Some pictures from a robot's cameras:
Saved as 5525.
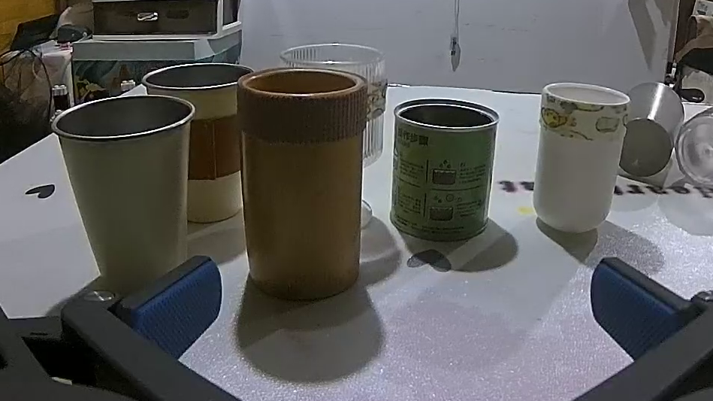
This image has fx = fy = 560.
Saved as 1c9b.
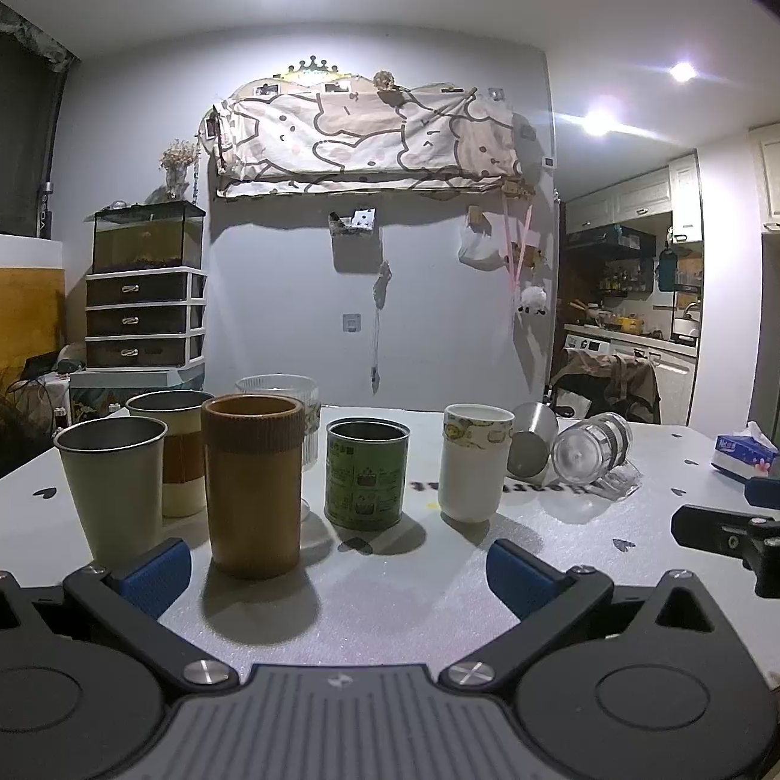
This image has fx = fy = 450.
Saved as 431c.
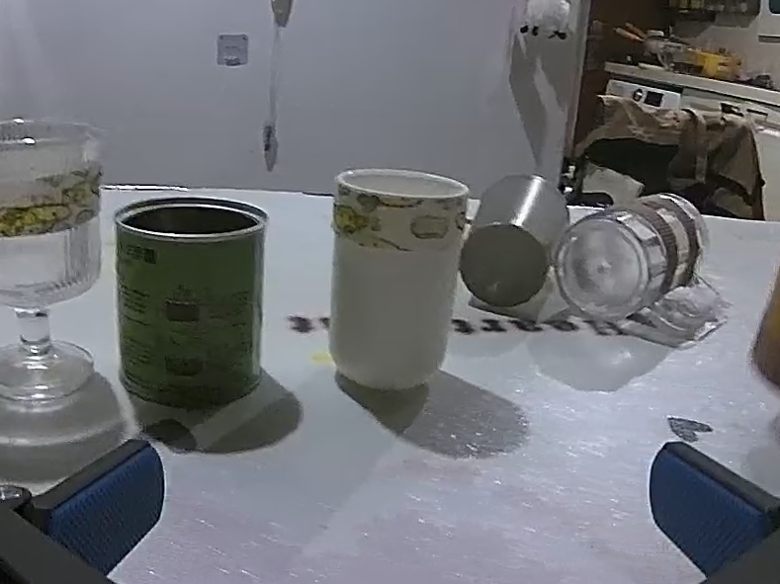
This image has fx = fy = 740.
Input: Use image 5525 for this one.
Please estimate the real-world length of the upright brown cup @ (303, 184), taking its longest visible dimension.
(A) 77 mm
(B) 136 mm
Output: B
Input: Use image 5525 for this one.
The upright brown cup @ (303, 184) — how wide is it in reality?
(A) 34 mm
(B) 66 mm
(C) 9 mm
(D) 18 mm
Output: B
